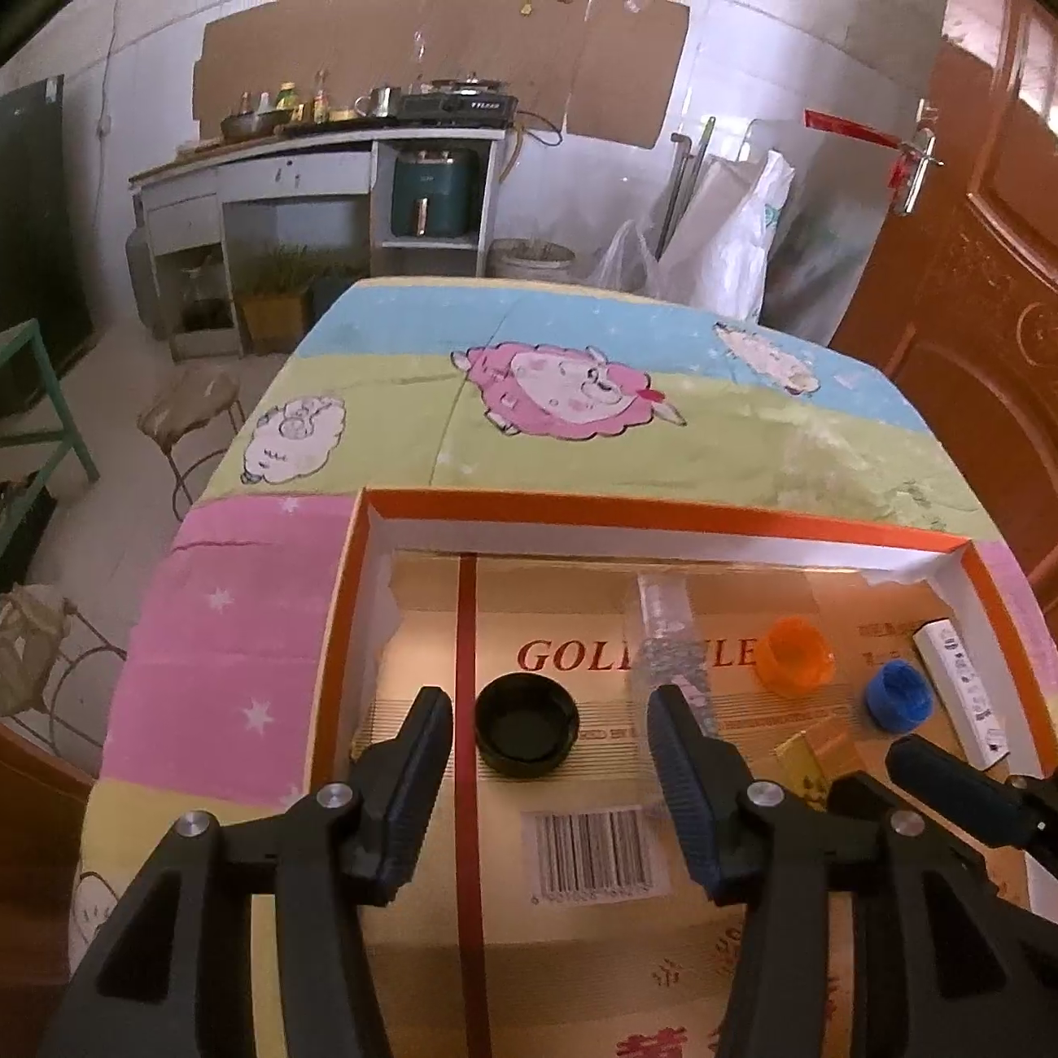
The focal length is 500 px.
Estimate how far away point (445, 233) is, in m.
1.218
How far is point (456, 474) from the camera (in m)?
0.217
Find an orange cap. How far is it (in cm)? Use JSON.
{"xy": [795, 659], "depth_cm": 17.0}
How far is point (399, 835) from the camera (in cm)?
7.2
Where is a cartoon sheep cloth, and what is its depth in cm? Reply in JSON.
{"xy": [294, 439], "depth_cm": 21.8}
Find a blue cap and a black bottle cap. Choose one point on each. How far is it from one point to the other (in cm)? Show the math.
Blue cap: at (899, 699), depth ≈ 15.8 cm
Black bottle cap: at (524, 721), depth ≈ 13.8 cm
Offset across the image ≈ 14.5 cm
Depth offset = 15.8 − 13.8 = 2.0 cm
Total distance = √(offset across the image² + depth offset²) = √(14.5² + 2.0²) = 14.6 cm
